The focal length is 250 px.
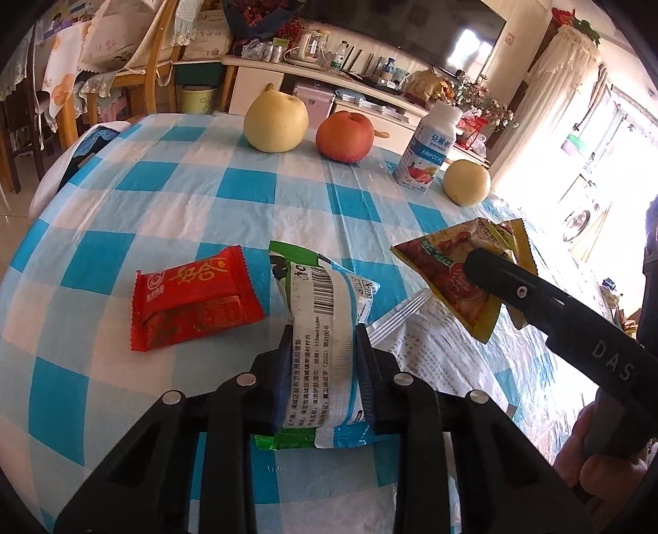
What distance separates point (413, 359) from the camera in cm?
14.3

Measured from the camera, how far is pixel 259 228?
198 mm

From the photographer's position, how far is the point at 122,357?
102mm

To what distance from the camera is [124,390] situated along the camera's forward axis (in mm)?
92

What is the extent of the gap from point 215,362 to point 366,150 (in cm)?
30.1

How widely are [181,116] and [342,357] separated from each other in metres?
0.419

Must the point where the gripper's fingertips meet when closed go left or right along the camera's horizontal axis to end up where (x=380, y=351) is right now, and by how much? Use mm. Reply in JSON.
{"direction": "right", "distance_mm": 22}

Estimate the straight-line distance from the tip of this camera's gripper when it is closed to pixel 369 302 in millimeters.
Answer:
30

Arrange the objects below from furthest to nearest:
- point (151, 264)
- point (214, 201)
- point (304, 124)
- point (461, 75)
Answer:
point (461, 75)
point (304, 124)
point (214, 201)
point (151, 264)

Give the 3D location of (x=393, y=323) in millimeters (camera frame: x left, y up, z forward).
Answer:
(-44, -35, 155)

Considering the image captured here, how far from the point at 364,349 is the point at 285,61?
1.427 m

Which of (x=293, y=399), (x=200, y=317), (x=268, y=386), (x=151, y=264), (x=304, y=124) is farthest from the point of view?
(x=304, y=124)

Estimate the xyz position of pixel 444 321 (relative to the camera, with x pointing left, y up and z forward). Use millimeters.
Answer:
(-86, -39, 164)

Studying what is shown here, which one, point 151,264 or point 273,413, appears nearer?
point 273,413

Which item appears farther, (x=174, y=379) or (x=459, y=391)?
(x=459, y=391)

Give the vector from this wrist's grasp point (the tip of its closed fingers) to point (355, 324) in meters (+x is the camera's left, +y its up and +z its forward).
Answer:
(-0.014, 0.008, -0.013)

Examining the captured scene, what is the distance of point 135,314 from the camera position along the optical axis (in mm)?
111

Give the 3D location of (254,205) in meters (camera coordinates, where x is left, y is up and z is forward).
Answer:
(0.062, 0.056, 0.213)

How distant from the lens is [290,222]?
0.212 m

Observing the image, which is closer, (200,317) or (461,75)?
(200,317)

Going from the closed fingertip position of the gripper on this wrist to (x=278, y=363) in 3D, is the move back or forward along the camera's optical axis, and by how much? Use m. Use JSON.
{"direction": "back", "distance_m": 0.044}

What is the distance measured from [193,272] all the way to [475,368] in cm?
19.4

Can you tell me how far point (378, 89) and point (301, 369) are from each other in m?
1.487

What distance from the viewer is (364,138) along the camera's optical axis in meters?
0.288

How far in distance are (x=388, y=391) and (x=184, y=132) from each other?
1.198 ft

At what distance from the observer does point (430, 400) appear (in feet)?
0.214

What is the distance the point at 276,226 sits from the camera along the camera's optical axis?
0.671 ft
